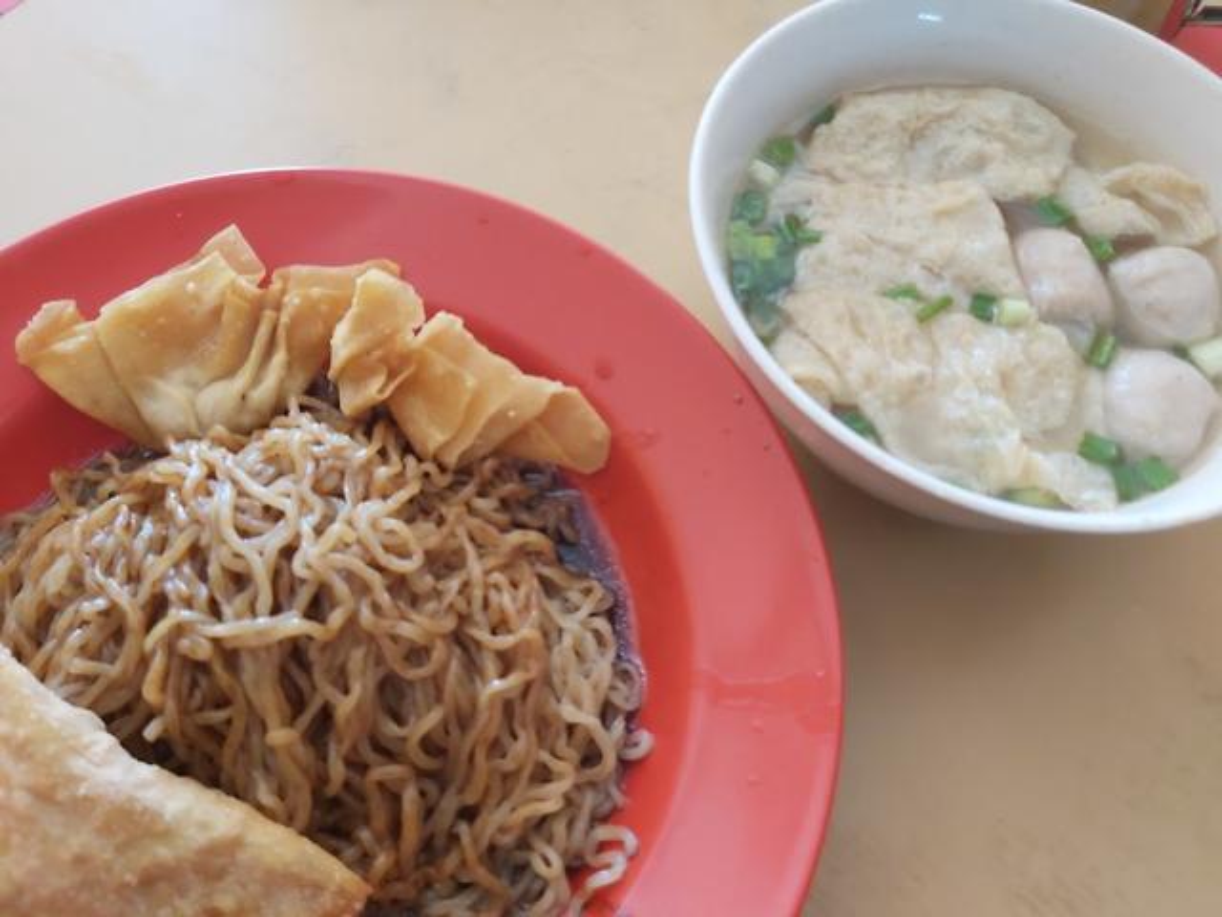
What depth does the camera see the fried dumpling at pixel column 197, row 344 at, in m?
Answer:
0.400 meters
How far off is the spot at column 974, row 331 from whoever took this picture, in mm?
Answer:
398 millimeters
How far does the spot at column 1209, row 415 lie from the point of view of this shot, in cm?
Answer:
39.4 centimeters
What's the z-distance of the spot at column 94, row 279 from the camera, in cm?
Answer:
40.5 centimeters
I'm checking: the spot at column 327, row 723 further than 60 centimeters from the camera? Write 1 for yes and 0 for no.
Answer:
0
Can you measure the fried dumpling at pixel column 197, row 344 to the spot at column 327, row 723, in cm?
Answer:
9.3 centimeters
